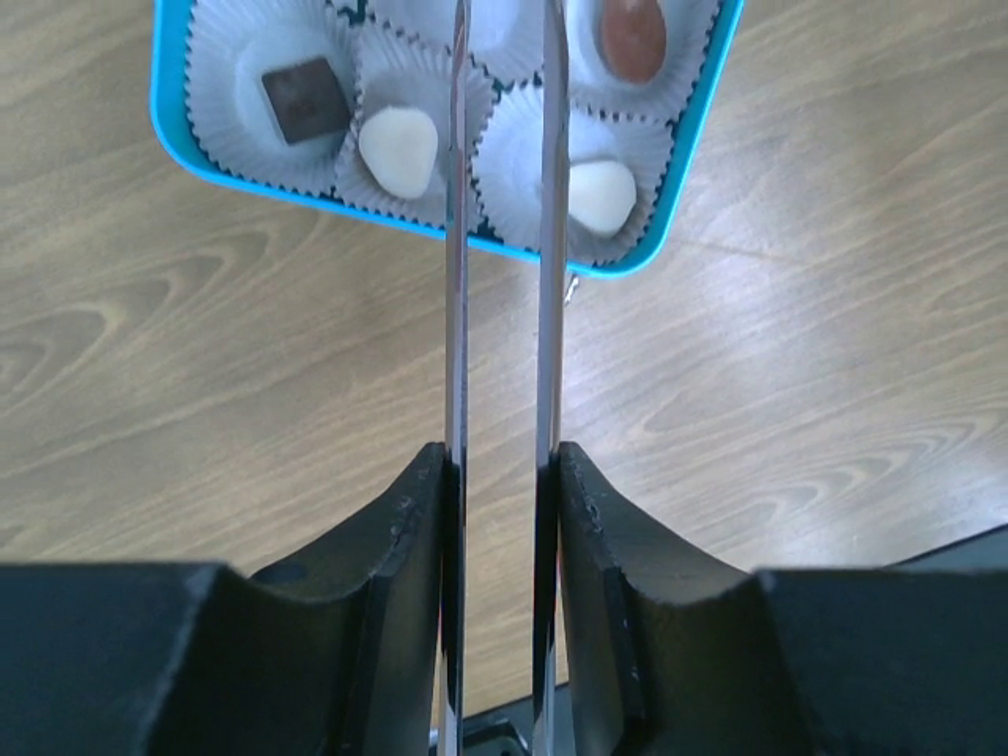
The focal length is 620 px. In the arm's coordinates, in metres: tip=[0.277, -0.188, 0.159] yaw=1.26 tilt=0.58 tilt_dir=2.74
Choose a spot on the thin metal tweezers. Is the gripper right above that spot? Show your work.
Thin metal tweezers: at (452, 597)
Spot straight below the gripper: (488, 323)
Error right in the picture ≈ -0.012 m
Error up in the picture ≈ -0.018 m
Picture right, in the arm's axes = (cos(yaw), sin(yaw)) = (cos(1.26), sin(1.26)) = (0.306, 0.952)
Picture up, in the arm's axes = (-sin(yaw), cos(yaw)) = (-0.952, 0.306)
Move = error right × picture right + error up × picture up = -0.012 × (0.306, 0.952) + (-0.018) × (-0.952, 0.306) = (0.013, -0.017) m
Target = tip + move = (0.277, -0.188) + (0.013, -0.017) = (0.290, -0.205) m
Length of the move = √(0.013² + (-0.017)²) = 0.021 m
Lined up (within 0.02 m)? 0.021 ≥ 0.02, so no
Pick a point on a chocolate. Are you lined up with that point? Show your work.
Chocolate: at (309, 106)
Spot straight below the gripper: (488, 323)
Error right in the picture ≈ -0.069 m
Error up in the picture ≈ 0.094 m
Picture right, in the arm's axes = (cos(yaw), sin(yaw)) = (cos(1.26), sin(1.26)) = (0.306, 0.952)
Picture up, in the arm's axes = (-sin(yaw), cos(yaw)) = (-0.952, 0.306)
Move = error right × picture right + error up × picture up = -0.069 × (0.306, 0.952) + 0.094 × (-0.952, 0.306) = (-0.111, -0.037) m
Target = tip + move = (0.277, -0.188) + (-0.111, -0.037) = (0.166, -0.225) m
Length of the move = √((-0.111)² + (-0.037)²) = 0.117 m
Lined up (within 0.02 m)? 0.117 ≥ 0.02, so no
